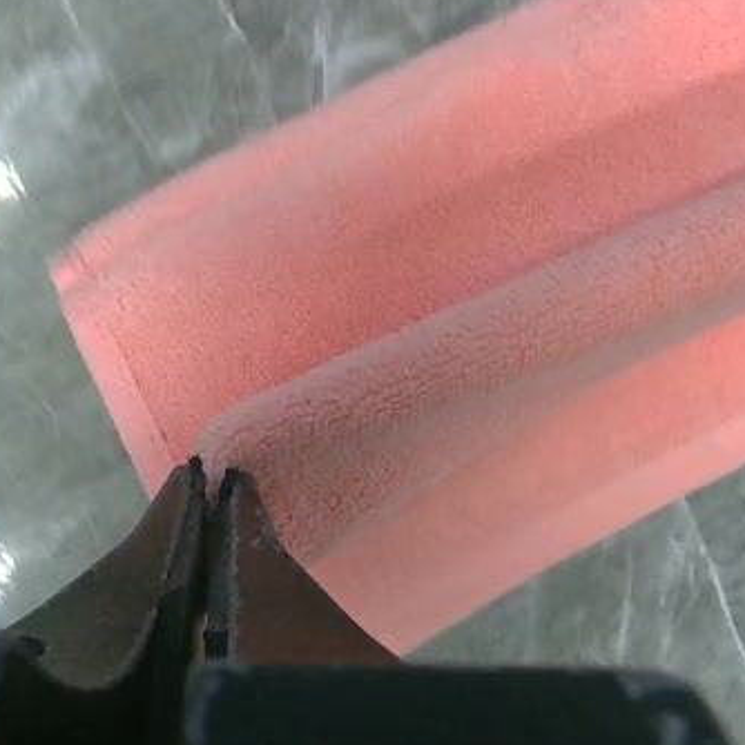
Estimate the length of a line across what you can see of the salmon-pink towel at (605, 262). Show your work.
Real span ≈ 13.8 cm
Endpoints: (488, 25), (713, 479)
Apparent span = √((713 − 488)² + (479 − 25)²) = 507 px
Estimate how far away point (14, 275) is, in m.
0.209
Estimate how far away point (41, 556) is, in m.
0.221
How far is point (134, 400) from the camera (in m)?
0.205
